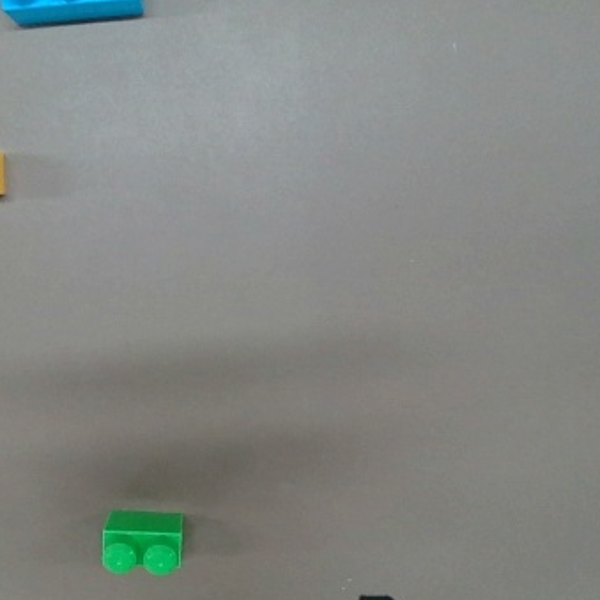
Prompt: If a hook dragged the green two-stud brick at <144, 542> horizontally until it reached the nearer side edge of the picture, would it move left or right? Answer in JSON.
Response: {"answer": "left"}

Prompt: Counting pixel columns from the left edge, does the green two-stud brick at <144, 542> come after the middle column? Answer in JSON.
Response: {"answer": "no"}

